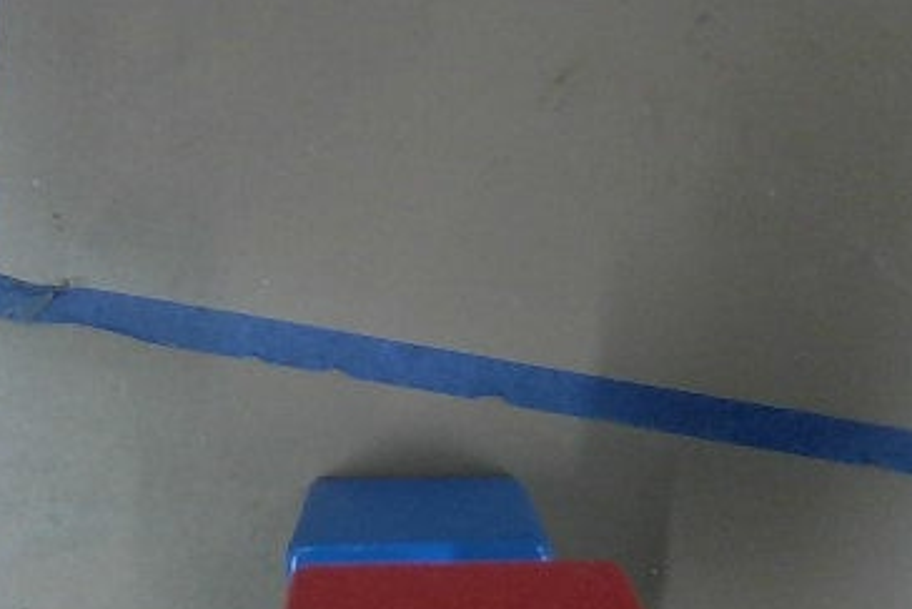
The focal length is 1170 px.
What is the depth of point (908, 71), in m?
0.244
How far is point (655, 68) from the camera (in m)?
0.245
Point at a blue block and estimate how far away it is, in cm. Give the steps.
Pixel: (354, 522)
Opposite edges: (297, 526), (535, 515)
Span in the image = sqrt((535 - 297)^2 + (526 - 515)^2) = 238 px
Real span ≈ 4.8 cm
Distance from the camera = focal length * real span / span in the image = 1170 * 4.8 / 238 = 23.6 cm
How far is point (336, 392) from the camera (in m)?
0.259
